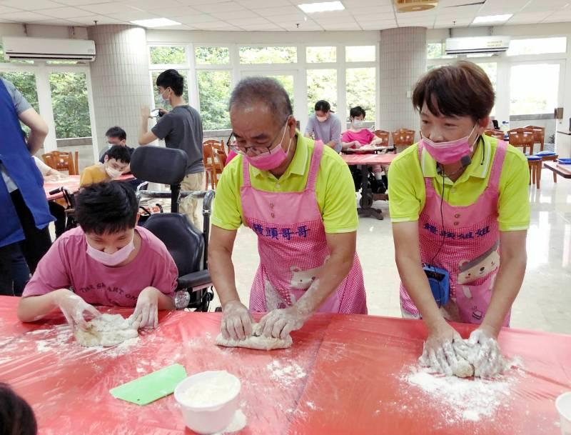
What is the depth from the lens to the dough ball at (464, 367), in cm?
112.2
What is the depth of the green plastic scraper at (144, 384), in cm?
115.5
